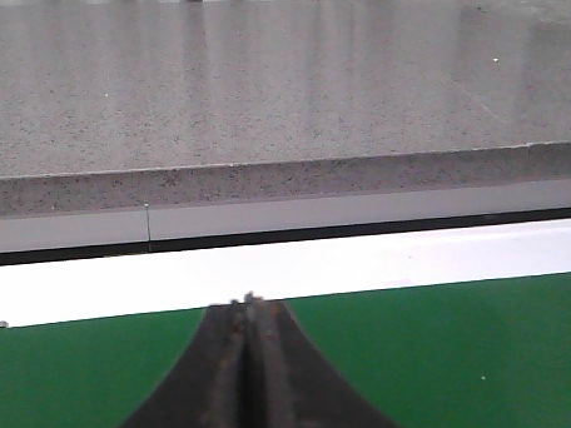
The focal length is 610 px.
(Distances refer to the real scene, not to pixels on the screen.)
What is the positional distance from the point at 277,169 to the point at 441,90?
0.27m

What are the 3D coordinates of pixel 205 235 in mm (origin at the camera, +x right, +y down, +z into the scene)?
(-80, 22, 613)

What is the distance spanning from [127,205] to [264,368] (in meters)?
0.50

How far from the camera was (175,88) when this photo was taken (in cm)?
72.1

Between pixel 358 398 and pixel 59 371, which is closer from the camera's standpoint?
pixel 358 398

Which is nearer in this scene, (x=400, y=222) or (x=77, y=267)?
(x=77, y=267)

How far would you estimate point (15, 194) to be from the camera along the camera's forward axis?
53.4 cm

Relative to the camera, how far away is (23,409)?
0.35 m

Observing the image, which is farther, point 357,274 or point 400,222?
point 400,222

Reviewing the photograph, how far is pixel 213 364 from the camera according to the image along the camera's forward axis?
0.294 feet

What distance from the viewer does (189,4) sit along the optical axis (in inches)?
42.03

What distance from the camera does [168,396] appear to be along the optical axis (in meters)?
0.08

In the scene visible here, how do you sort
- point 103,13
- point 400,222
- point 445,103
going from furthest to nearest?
point 103,13 > point 445,103 > point 400,222

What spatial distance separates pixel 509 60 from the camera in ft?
2.78

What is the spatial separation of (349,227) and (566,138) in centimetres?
23.0

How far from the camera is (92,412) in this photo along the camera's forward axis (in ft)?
1.16

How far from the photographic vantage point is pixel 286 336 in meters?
0.10

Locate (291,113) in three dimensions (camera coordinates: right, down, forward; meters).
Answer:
(0.006, -0.110, 0.668)

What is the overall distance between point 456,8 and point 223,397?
3.657 feet

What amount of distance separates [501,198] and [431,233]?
0.256ft

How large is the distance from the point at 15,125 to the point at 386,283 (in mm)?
401

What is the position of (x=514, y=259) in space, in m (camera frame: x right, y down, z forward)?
(0.221, 0.044, 0.619)

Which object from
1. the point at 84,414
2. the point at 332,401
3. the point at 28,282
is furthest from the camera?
the point at 28,282
